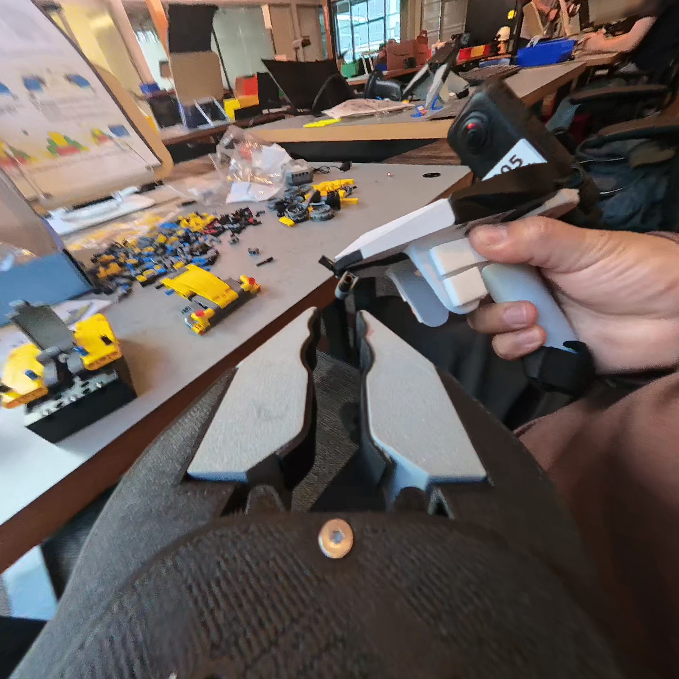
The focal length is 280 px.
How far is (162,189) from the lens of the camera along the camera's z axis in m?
0.78

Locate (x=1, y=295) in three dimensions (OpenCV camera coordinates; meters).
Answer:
(-0.374, -0.049, 0.315)

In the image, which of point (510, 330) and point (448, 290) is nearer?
point (448, 290)

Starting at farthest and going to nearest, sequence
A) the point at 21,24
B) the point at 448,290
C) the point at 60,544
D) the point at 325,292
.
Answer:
the point at 60,544
the point at 21,24
the point at 325,292
the point at 448,290

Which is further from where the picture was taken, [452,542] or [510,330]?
[510,330]

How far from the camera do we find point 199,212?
1.910 feet

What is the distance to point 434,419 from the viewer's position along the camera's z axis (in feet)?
0.25

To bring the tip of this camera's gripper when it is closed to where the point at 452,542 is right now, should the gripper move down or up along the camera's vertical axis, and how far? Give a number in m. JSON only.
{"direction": "down", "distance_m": 0.050}

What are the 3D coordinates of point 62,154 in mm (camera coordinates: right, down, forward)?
(-518, -347, 533)

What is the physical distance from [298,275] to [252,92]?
5338 millimetres

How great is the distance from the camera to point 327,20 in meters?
4.88

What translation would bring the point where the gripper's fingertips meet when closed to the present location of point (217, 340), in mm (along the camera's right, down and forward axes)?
(-113, 16, 113)

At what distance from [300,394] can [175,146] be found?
224.4 cm

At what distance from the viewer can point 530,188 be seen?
14.1 cm

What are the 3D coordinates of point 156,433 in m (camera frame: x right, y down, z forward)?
(-0.141, 0.072, 0.220)

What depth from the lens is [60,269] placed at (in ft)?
1.11

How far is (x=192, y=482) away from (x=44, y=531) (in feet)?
0.71

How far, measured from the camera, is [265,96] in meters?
3.85

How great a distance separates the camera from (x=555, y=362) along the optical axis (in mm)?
168

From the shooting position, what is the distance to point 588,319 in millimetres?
164

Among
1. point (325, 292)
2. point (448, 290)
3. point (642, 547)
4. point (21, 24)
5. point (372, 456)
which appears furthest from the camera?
point (21, 24)

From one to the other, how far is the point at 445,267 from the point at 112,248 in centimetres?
53.3

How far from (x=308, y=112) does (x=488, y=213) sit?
1.09 metres

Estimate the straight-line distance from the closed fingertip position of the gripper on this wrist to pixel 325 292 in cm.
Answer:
18.0

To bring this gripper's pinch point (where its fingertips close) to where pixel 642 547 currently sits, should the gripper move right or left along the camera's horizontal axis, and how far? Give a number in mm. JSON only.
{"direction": "right", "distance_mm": 98}

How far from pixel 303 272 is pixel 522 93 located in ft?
2.59

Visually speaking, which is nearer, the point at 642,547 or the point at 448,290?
the point at 642,547
